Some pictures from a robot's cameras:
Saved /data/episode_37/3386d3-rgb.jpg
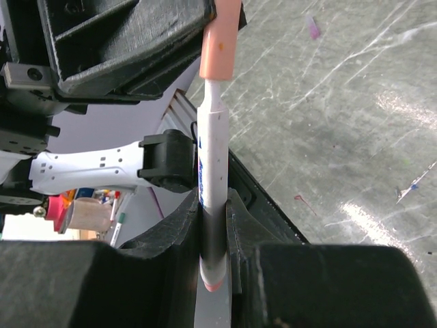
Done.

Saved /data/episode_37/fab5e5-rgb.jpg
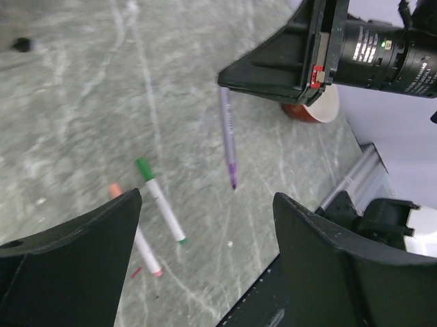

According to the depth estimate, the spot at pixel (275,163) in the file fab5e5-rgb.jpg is 47 centimetres from the camera.
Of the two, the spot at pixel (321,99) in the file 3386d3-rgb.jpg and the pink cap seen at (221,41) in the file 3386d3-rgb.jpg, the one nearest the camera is the pink cap seen at (221,41) in the file 3386d3-rgb.jpg.
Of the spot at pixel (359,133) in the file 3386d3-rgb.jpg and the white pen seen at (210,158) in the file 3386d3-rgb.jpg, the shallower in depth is the white pen seen at (210,158) in the file 3386d3-rgb.jpg.
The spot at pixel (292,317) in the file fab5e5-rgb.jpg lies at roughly 42 centimetres from the camera.
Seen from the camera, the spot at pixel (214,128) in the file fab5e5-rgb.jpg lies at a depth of 41 centimetres.
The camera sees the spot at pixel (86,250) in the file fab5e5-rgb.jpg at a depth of 9 centimetres.
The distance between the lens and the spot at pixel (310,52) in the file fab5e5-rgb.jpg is 23 centimetres.
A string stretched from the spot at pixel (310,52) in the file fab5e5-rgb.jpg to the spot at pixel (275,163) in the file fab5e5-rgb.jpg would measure 26 centimetres.
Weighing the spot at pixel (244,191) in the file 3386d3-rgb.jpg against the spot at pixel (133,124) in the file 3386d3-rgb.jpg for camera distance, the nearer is the spot at pixel (244,191) in the file 3386d3-rgb.jpg.
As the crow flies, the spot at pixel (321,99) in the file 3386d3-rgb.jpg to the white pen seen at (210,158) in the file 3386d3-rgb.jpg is 31 centimetres.
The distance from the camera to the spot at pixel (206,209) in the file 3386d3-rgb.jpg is 11 centimetres.
